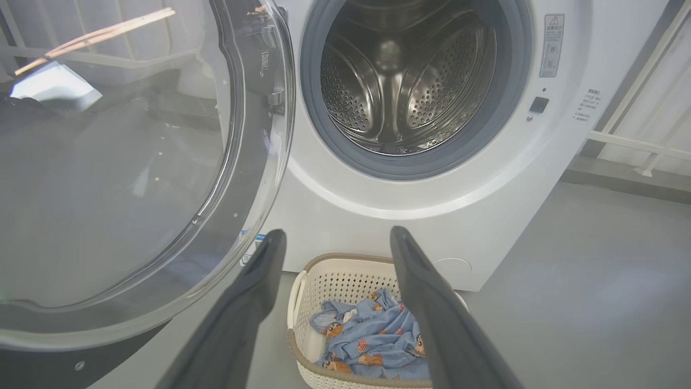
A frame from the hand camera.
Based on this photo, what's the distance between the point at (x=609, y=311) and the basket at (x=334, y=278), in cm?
Straight line: 72.4 centimeters.

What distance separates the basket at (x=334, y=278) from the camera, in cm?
56.0 centimeters or so.

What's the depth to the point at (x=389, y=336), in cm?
Maybe 46.7 centimeters.

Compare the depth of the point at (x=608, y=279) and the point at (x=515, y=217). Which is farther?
The point at (x=608, y=279), by depth.

